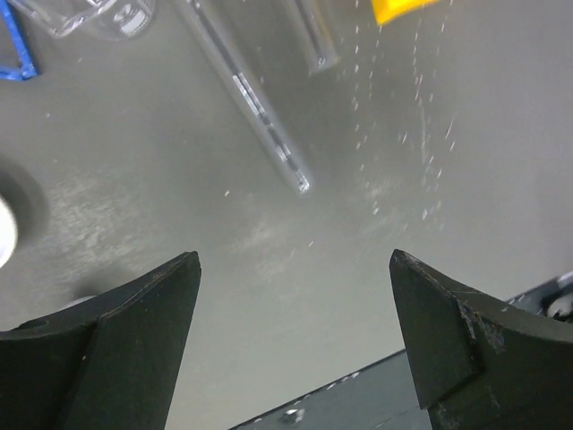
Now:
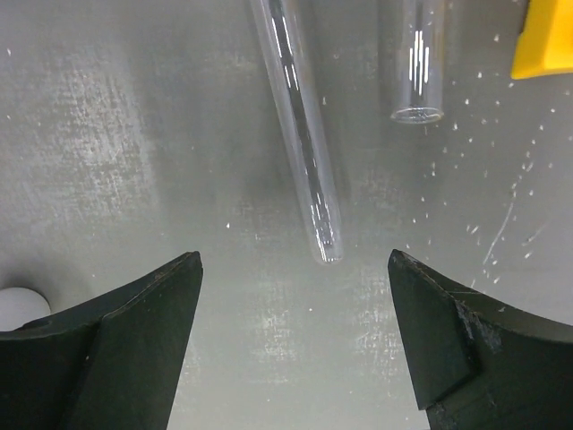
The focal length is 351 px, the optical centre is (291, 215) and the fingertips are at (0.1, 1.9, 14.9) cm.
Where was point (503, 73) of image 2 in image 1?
[372, 22]
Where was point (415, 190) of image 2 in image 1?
[349, 121]
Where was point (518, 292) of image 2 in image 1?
[462, 176]
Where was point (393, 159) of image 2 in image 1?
[324, 104]
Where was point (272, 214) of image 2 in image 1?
[255, 172]
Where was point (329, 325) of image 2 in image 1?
[331, 252]
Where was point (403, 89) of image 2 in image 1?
[310, 55]
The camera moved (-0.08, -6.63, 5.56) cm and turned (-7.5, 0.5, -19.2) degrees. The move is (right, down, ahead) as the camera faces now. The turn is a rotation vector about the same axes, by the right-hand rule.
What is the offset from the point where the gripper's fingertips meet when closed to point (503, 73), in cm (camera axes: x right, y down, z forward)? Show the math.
In image 1: (372, 22)
Lens distortion: small
With the camera's turn undone = (372, 22) rotated by (7.5, -0.5, 19.2) degrees = (447, 0)
Shift in y = 0 − 73 = -73 px
Pixels from centre = 0 − 215 = -215 px
Depth = (focal length × move down − pixels from centre × move ahead) / shift = (351 × (-6.63) − (-215) × 5.56) / (-73) = (-2327.13 − (-1195.4)) / (-73) = -1131.73 / (-73) = 15.5 cm
Right of the camera ≈ 9.5 cm
Down from the camera ≈ -6.4 cm
From the fingertips = (right, down, depth) − fingertips = (9.5, -6.4, 15.5) − (0.1, 1.9, 14.9) = (9.4, -8.3, 0.6) cm
Between the fingers? no
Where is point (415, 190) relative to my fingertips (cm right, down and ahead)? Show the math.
In image 1: (349, 121)
Lens distortion: small
With the camera's turn undone = (349, 121) rotated by (7.5, -0.5, 19.2) degrees = (385, 96)
Shift in y = 96 − 190 = -94 px
Pixels from centre = 96 − 215 = -119 px
Depth = (focal length × move down − pixels from centre × move ahead) / shift = (351 × (-6.63) − (-119) × 5.56) / (-94) = (-2327.13 − (-661.64)) / (-94) = -1665.49 / (-94) = 17.7 cm
Right of the camera = (x − centre x) × depth / focal length = (415 − 291) × 17.7 / 351 = 6.3 cm
Down from the camera = (y − centre y) × depth / focal length = (190 − 215) × 17.7 / 351 = -1.3 cm
From the fingertips = (right, down, depth) − fingertips = (6.3, -1.3, 17.7) − (0.1, 1.9, 14.9) = (6.2, -3.2, 2.8) cm
Between the fingers? no
